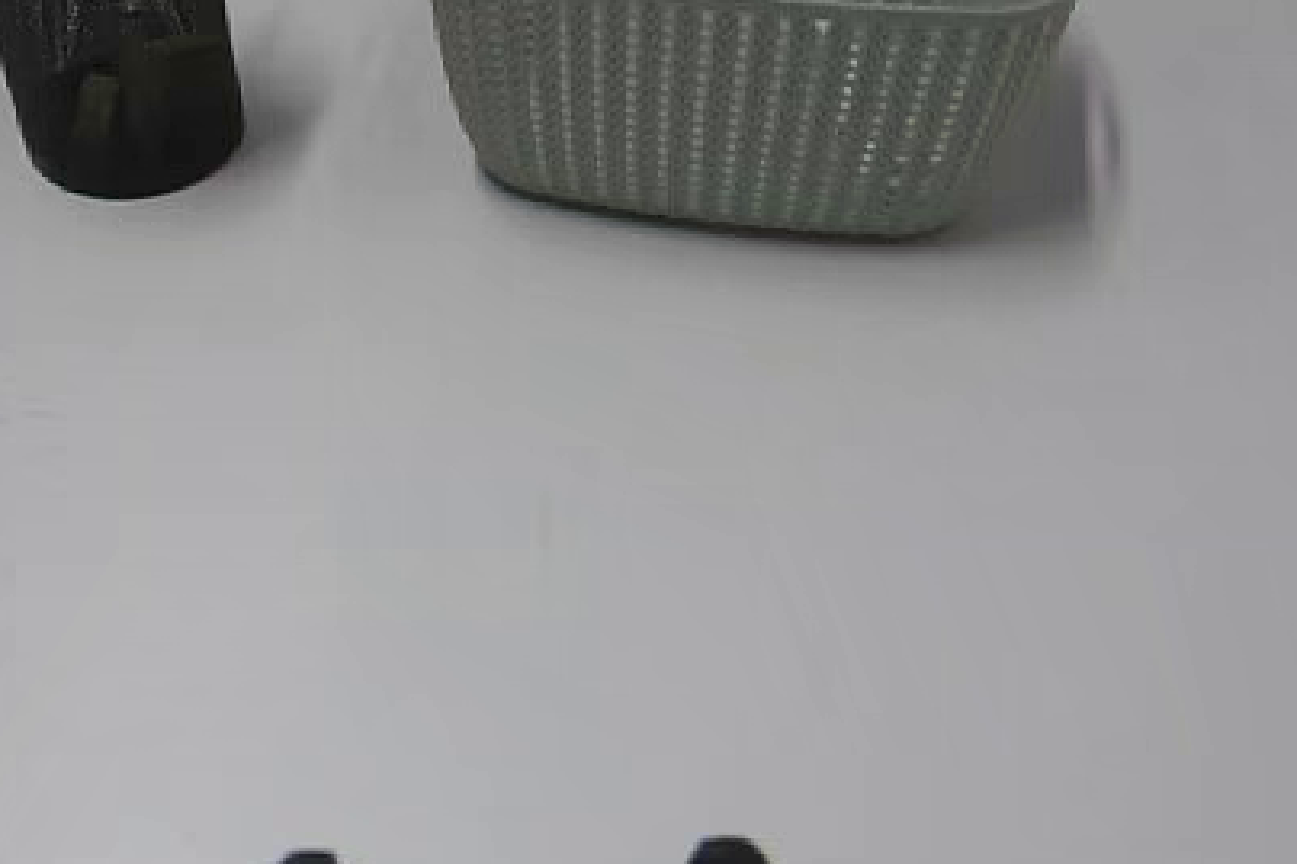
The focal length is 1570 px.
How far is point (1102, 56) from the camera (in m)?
0.577
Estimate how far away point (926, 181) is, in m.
0.491
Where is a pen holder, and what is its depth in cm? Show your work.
Pixel: (104, 56)
Endpoints: (5, 74), (230, 36)
Apparent size = sqrt((230 - 5)^2 + (74 - 36)^2) = 228 px
Physical size: about 7.2 cm
Depth = focal length * physical size / apparent size = 1570 * 7.2 / 228 = 49.6 cm
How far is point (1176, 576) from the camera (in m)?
0.427
